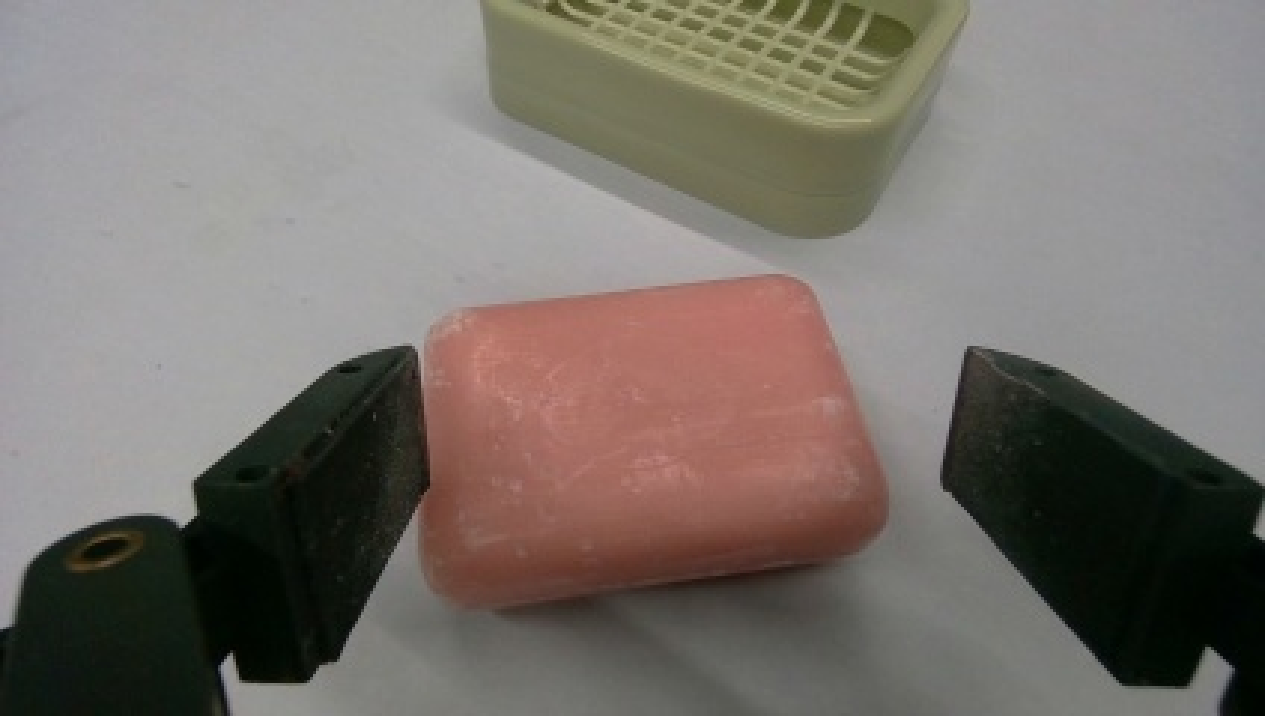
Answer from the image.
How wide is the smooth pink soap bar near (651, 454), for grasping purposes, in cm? 7.1 centimeters or so.
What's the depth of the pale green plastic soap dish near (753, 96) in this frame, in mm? Maybe 150 millimeters.
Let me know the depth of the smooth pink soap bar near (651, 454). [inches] The depth is 4.1 inches.
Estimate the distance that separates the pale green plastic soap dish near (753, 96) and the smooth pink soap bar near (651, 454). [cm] Roughly 9.2 centimeters in a straight line.
